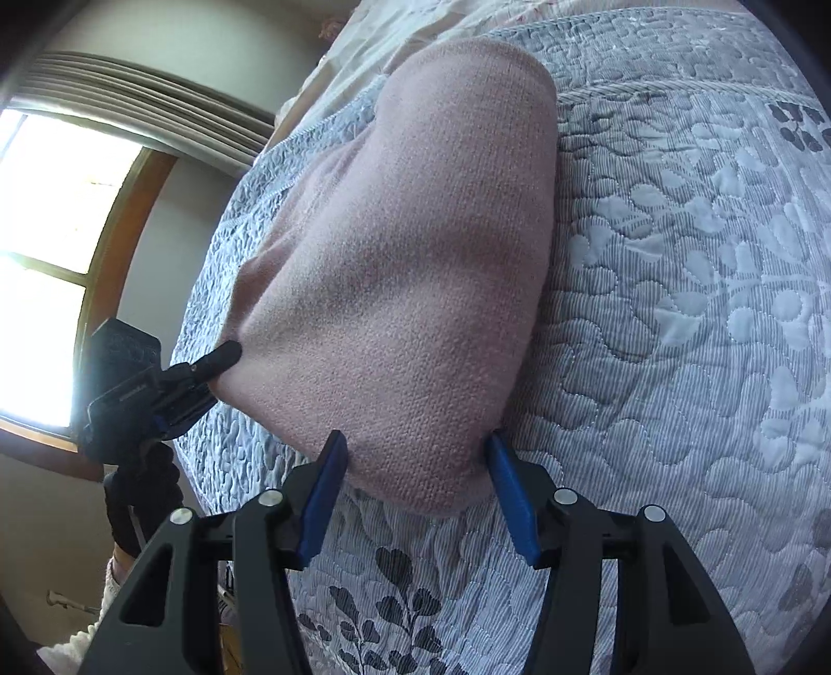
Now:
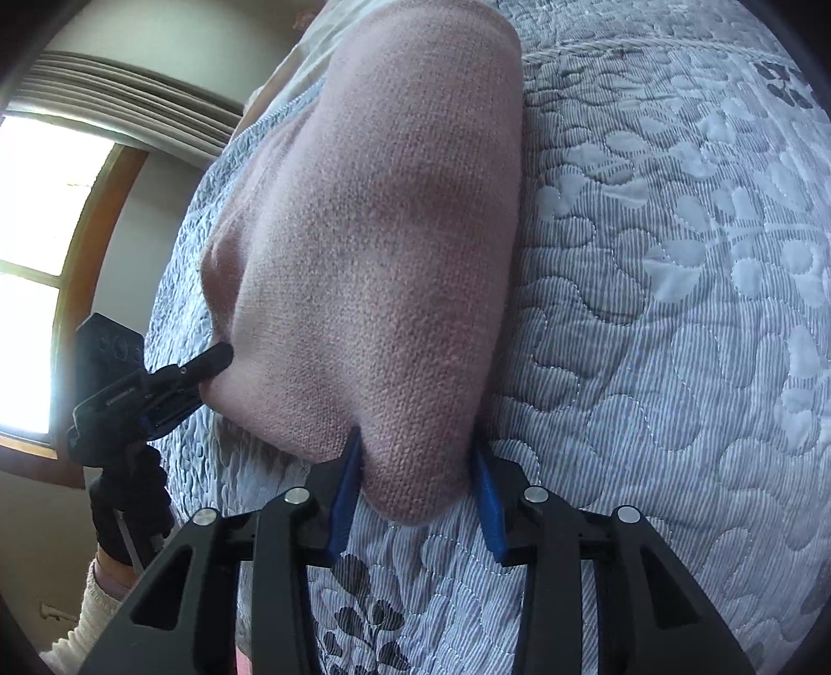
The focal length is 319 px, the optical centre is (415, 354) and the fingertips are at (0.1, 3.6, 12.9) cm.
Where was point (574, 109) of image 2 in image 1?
[603, 159]
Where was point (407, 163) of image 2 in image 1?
[461, 214]
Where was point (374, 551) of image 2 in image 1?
[417, 546]
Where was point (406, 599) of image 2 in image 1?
[444, 587]
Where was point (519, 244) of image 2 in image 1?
[551, 287]
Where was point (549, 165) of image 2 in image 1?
[580, 215]
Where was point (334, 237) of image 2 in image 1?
[393, 267]
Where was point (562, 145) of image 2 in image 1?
[592, 195]
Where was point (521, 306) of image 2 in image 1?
[553, 342]
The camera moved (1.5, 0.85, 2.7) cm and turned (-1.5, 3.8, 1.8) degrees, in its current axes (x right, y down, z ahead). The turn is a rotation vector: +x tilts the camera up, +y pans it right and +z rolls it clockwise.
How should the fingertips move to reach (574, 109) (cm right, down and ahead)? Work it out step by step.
Match in image 1: (603, 159)
Lens distortion: too large to triangulate
Depth by eye: about 12.3 cm
Right of the camera: about 8.9 cm
Down from the camera: about -13.7 cm
Offset = (right, down, depth) - fingertips = (8.9, -13.7, 12.3) - (0.1, 3.6, 12.9) = (8.8, -17.3, -0.6) cm
Would closing now pinch that exact spot? no
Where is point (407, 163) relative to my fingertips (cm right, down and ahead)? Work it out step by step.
Match in image 1: (461, 214)
Lens distortion: too large to triangulate
Depth by eye: about 9.9 cm
Right of the camera: about -0.3 cm
Down from the camera: about -6.8 cm
Offset = (right, down, depth) - fingertips = (-0.3, -6.8, 9.9) - (0.1, 3.6, 12.9) = (-0.4, -10.4, -3.0) cm
Would closing now pinch that exact spot? no
